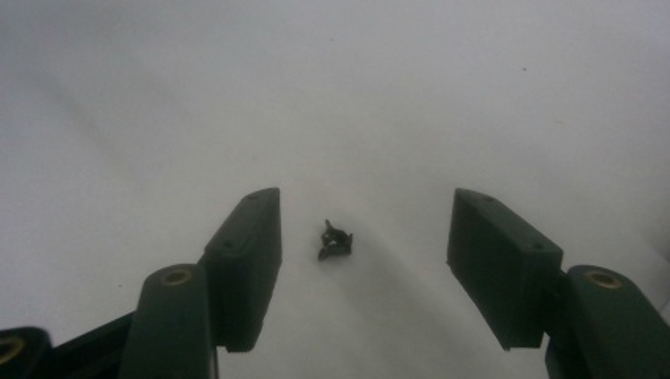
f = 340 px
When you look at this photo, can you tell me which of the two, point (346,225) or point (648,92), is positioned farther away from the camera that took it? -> point (648,92)
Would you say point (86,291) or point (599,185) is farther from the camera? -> point (599,185)
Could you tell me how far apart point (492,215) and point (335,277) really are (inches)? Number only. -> 2.8
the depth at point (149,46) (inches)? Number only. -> 7.5
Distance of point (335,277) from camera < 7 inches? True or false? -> True
